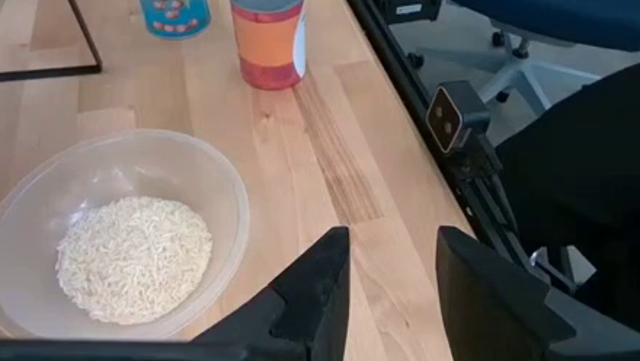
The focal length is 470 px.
> Looking at this photo, what's the depth of the spot at pixel (x=211, y=153)?
about 13.1 in
> Tell me how far into the scene the spot at pixel (x=268, y=146) sits, measured from the camera.
about 15.8 in
> How far does the spot at pixel (x=496, y=232) lie from the point of view of this shot?
about 13.8 in
> The spot at pixel (x=397, y=256) is how far from the spot at pixel (x=602, y=53)?
about 67.3 in
> Looking at this photo, would you say the spot at pixel (x=349, y=74) is nearer to the camera than the spot at pixel (x=397, y=256)? Reply YES or NO.
NO
> The spot at pixel (x=602, y=53) or the spot at pixel (x=122, y=319), farther from camera?
the spot at pixel (x=602, y=53)
